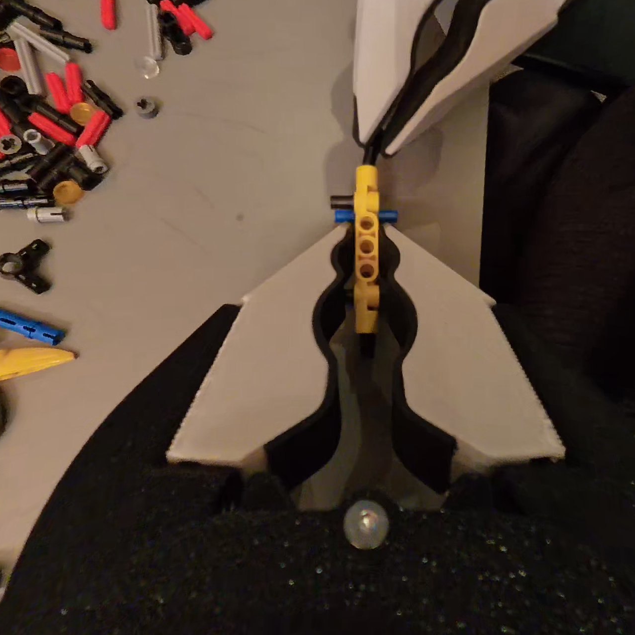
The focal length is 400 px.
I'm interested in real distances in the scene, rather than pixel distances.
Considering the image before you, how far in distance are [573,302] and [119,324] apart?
178mm

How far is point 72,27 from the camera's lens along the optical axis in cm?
15.7

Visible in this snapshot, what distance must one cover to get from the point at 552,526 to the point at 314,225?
0.122 metres

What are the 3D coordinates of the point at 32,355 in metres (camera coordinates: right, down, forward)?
(-0.086, 0.010, 0.139)

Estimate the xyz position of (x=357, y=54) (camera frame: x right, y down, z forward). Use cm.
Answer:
(1.2, -7.9, 11.0)

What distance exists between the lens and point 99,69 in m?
0.156

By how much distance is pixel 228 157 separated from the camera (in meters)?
0.155

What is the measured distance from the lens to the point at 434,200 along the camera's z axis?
157mm

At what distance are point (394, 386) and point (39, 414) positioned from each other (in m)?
0.120

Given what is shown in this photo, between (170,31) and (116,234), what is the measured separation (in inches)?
3.31

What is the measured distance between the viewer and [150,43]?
0.503 ft

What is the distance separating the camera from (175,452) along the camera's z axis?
7.1 centimetres

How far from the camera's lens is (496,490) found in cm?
6.2

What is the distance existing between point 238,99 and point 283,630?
0.166 metres

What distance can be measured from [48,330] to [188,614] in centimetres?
11.6

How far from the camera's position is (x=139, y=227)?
150 millimetres

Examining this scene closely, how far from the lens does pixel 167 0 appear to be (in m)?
0.156

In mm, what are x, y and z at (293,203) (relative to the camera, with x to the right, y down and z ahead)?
(-8, -46, 154)
